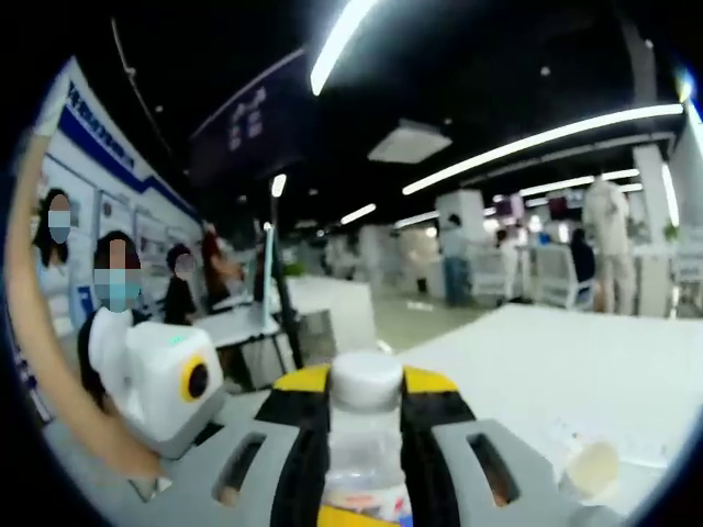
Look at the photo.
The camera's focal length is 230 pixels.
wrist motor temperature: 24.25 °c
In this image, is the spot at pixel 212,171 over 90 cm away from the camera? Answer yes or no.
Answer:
no
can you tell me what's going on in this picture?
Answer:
a gripper is holding a bottle with a white top next to a white table, in a busy indoor space with people around and strip lights on a dark ceiling.
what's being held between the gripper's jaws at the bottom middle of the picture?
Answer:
it looks like a clear bottle with a white cap.
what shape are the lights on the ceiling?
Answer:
most of them are long, thin strips.
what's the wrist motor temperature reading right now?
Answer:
24.25 °c
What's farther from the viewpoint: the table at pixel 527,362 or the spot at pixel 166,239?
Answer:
the spot at pixel 166,239
